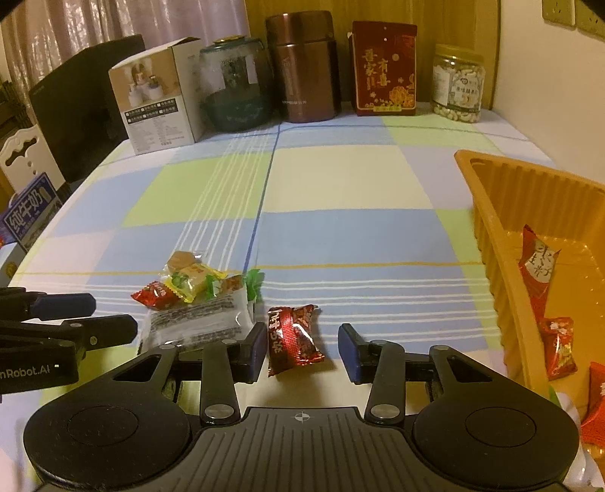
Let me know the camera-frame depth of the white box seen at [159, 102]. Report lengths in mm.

It's about 365 millimeters away.

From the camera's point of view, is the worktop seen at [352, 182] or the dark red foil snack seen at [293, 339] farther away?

I'd go with the worktop.

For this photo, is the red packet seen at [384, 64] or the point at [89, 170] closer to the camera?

That's the red packet seen at [384, 64].

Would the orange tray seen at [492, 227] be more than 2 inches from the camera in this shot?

yes

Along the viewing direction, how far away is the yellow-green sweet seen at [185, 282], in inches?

7.9 inches or so.

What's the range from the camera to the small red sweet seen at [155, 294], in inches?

7.7 inches from the camera.

